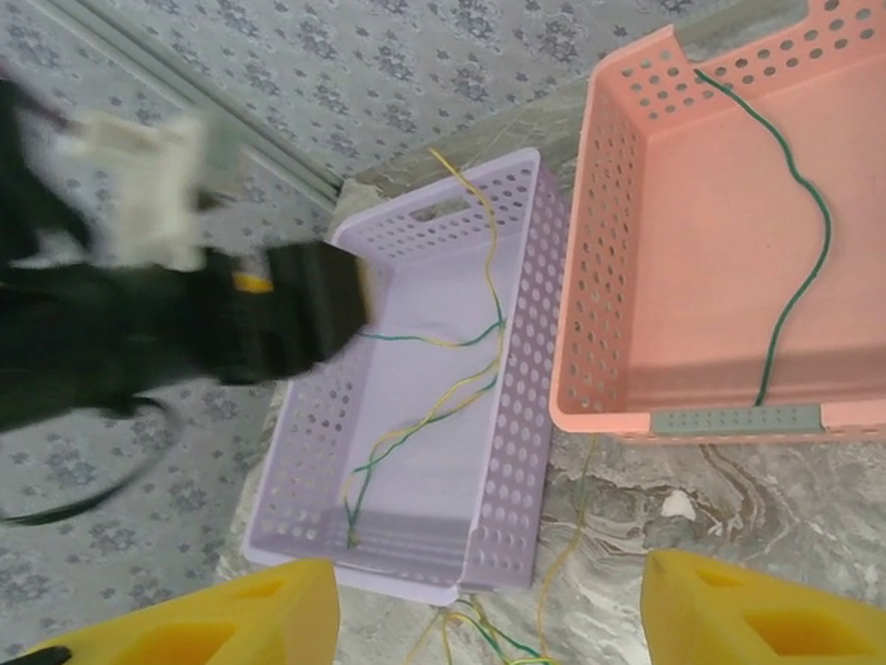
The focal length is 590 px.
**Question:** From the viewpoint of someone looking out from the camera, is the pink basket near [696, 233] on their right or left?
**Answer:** right

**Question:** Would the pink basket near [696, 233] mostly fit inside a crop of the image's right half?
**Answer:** yes

